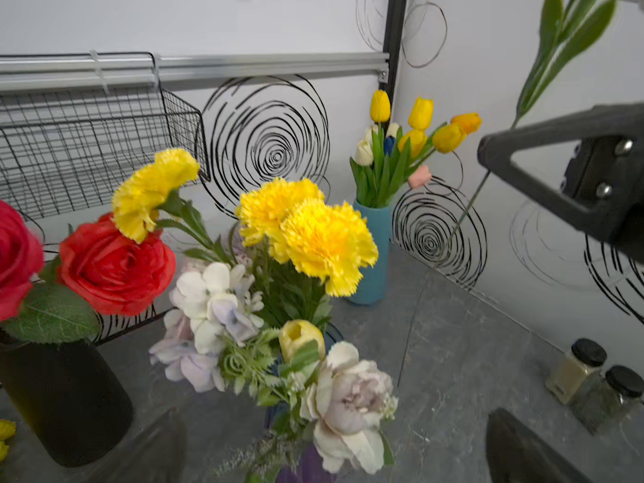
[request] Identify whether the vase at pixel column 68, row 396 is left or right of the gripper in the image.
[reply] Should be left.
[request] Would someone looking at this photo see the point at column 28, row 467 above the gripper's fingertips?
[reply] No.
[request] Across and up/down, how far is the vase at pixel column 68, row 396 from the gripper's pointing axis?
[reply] The sideways and vertical offset from the gripper's axis to the vase at pixel column 68, row 396 is 31.6 cm left and 23.0 cm down.
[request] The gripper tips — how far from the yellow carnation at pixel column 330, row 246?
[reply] About 11.7 cm from the yellow carnation at pixel column 330, row 246.
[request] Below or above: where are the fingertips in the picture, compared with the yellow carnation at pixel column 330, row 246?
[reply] In the picture, the fingertips are below the yellow carnation at pixel column 330, row 246.
